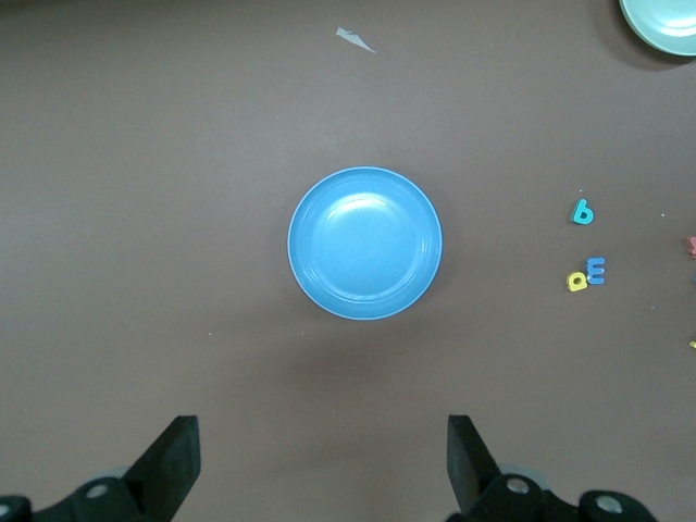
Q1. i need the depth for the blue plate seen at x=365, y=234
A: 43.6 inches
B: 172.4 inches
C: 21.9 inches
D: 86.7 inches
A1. C: 21.9 inches

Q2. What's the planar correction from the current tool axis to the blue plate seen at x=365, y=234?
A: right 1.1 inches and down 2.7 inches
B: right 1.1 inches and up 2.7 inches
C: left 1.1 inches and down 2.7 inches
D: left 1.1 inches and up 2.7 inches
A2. B: right 1.1 inches and up 2.7 inches

